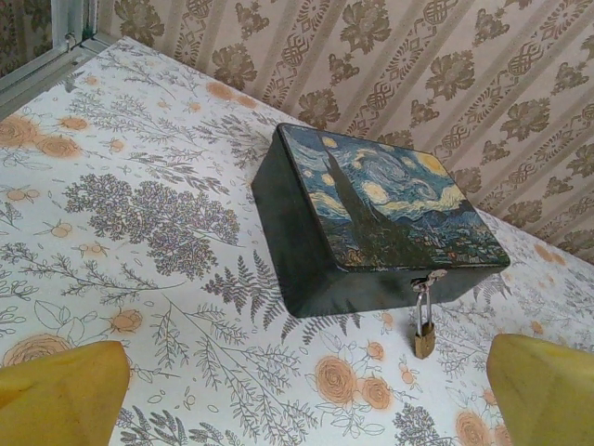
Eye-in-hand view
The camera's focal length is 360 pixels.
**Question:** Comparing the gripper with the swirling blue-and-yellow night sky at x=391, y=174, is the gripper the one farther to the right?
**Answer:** nope

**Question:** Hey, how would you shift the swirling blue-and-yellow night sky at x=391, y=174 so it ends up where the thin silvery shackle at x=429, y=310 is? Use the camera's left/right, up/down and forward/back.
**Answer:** 2.9cm to the right, 14.2cm down, 3.7cm back

